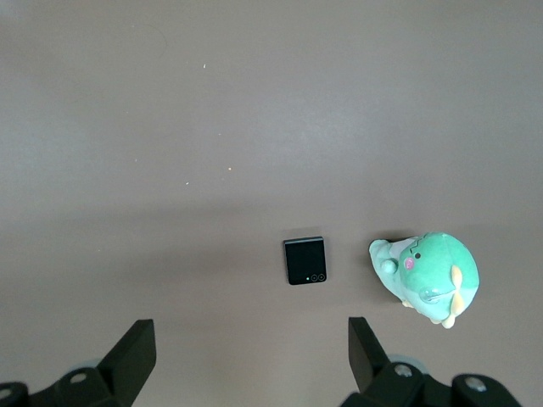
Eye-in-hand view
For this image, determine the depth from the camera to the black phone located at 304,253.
It's 0.595 metres away.

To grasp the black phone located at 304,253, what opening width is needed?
Somewhere near 0.069 metres.

